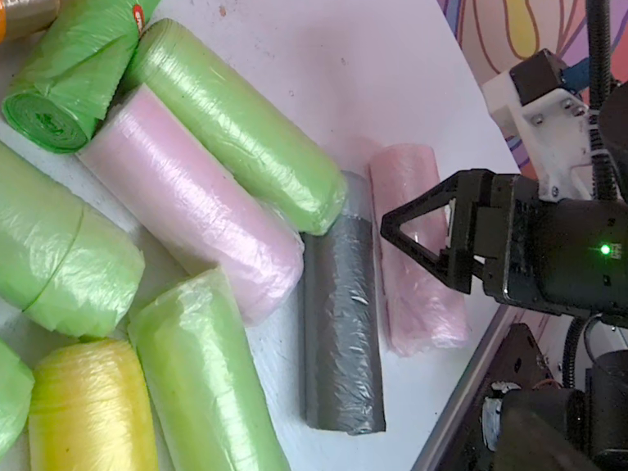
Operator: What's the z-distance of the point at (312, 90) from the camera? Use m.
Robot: 0.417 m
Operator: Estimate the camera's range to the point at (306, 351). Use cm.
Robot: 35.7 cm
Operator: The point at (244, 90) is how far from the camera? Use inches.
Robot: 12.0 in
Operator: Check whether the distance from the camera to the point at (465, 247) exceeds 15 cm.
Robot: yes
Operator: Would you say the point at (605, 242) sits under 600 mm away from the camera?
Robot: yes
